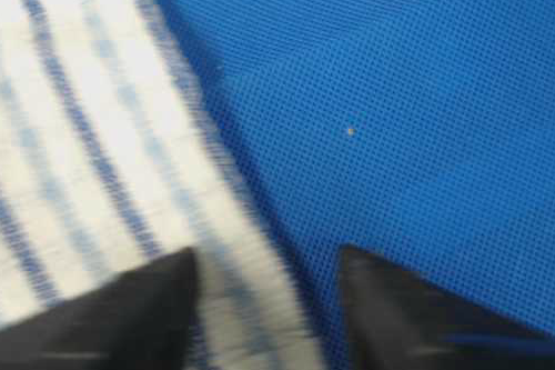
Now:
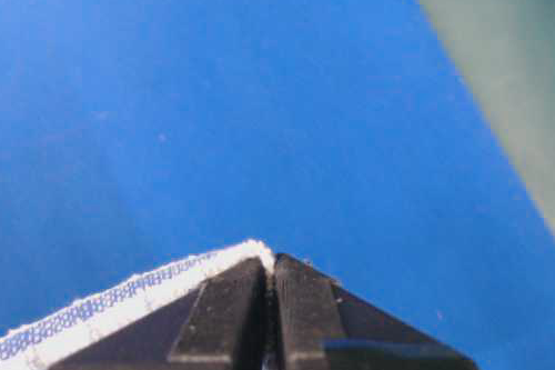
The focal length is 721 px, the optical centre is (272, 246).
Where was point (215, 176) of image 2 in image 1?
out of view
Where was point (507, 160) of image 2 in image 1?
out of view
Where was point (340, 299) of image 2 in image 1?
on the gripper
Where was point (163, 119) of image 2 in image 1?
out of view
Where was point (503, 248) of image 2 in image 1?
out of view
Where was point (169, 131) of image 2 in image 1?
out of view
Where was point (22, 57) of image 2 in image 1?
out of view
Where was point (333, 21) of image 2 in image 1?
out of view
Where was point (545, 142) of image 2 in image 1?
out of view
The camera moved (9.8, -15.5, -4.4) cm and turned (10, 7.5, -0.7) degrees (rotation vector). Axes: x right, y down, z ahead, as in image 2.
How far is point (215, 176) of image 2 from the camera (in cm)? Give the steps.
Same point in image 1: out of view, so can't triangulate
Depth by eye ~ 31.0 cm
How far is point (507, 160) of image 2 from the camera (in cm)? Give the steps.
Same point in image 1: out of view, so can't triangulate
Depth by eye ~ 33.0 cm
